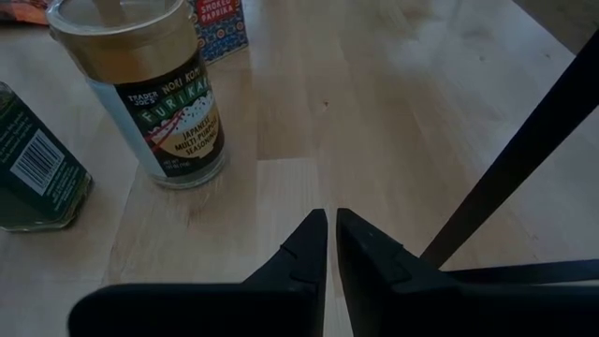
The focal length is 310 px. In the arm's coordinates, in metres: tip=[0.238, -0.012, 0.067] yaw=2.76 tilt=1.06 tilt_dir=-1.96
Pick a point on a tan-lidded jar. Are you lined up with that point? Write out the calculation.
Tan-lidded jar: pixel (127, 38)
Spot straight below the gripper: (317, 295)
Gap right in the picture ≈ -0.086 m
Gap up in the picture ≈ 0.070 m
Picture right, in the arm's axes = (cos(yaw), sin(yaw)) = (cos(2.76), sin(2.76)) = (-0.928, 0.372)
Picture up, in the arm's axes = (-sin(yaw), cos(yaw)) = (-0.372, -0.928)
Move = gap right × picture right + gap up × picture up = -0.086 × (-0.928, 0.372) + 0.070 × (-0.372, -0.928) = (0.054, -0.097) m
Target = tip + move = (0.238, -0.012) + (0.054, -0.097) = (0.292, -0.109) m
Length of the move = √(0.054² + (-0.097)²) = 0.111 m
Lined up (within 0.02 m)? 0.111 ≥ 0.02, so no
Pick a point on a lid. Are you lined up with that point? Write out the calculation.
Lid: pixel (80, 17)
Spot straight below the gripper: (317, 295)
Gap right in the picture ≈ -0.113 m
Gap up in the picture ≈ 0.085 m
Picture right, in the arm's axes = (cos(yaw), sin(yaw)) = (cos(2.76), sin(2.76)) = (-0.928, 0.372)
Picture up, in the arm's axes = (-sin(yaw), cos(yaw)) = (-0.372, -0.928)
Move = gap right × picture right + gap up × picture up = -0.113 × (-0.928, 0.372) + 0.085 × (-0.372, -0.928) = (0.073, -0.121) m
Target = tip + move = (0.238, -0.012) + (0.073, -0.121) = (0.311, -0.133) m
Length of the move = √(0.073² + (-0.121)²) = 0.141 m
Lined up (within 0.02 m)? 0.141 ≥ 0.02, so no
